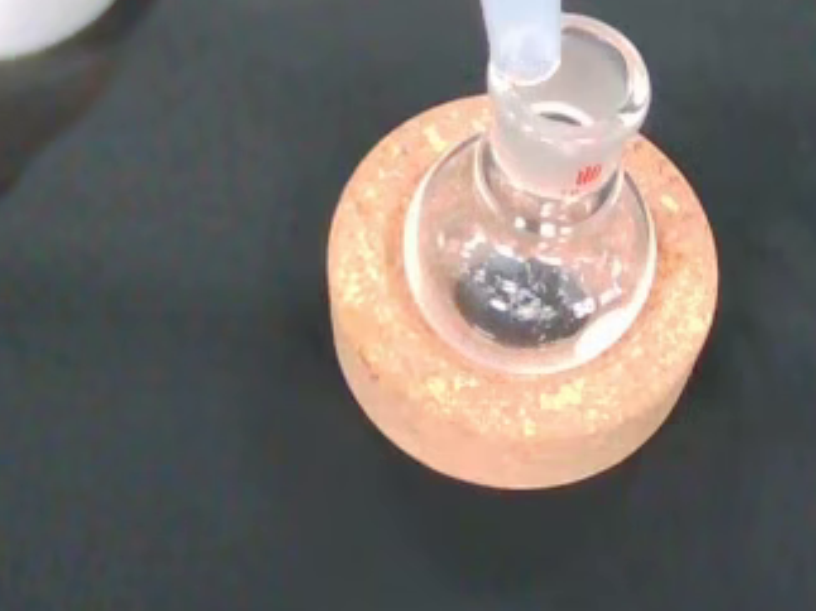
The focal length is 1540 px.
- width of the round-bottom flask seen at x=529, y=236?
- 4.3 cm
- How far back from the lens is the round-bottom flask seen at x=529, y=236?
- 28.2 cm
